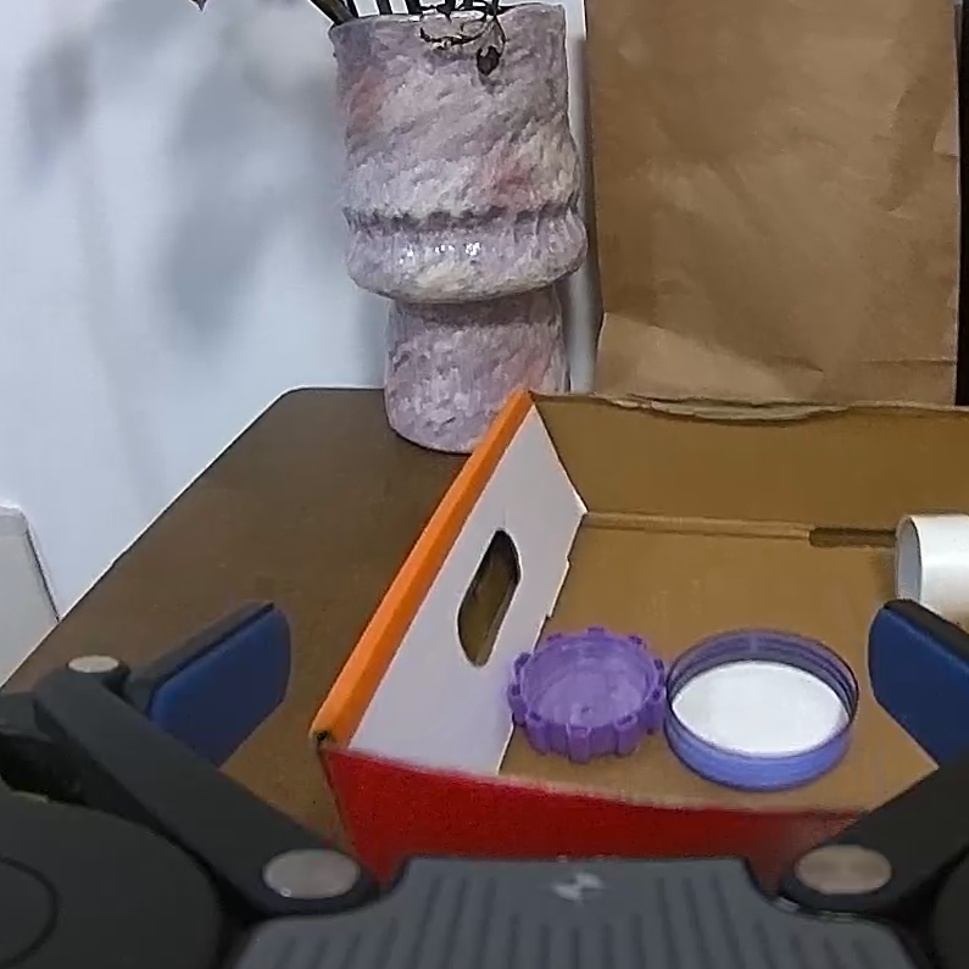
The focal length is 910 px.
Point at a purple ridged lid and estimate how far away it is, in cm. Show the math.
Location: (588, 690)
Endpoints: (510, 709), (664, 680)
Size in the image = sqrt((664 - 510)**2 + (709 - 680)**2) = 157 px
Physical size ~ 5.4 cm
Distance = focal length * physical size / size in the image = 910 * 5.4 / 157 = 31.3 cm
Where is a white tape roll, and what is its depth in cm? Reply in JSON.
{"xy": [944, 560], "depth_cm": 33.2}
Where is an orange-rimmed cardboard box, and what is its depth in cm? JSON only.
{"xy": [411, 584], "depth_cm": 27.3}
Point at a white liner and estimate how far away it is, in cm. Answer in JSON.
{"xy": [761, 724], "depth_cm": 29.3}
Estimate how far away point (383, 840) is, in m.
0.22
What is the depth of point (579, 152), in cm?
52.6
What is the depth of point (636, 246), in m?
0.51
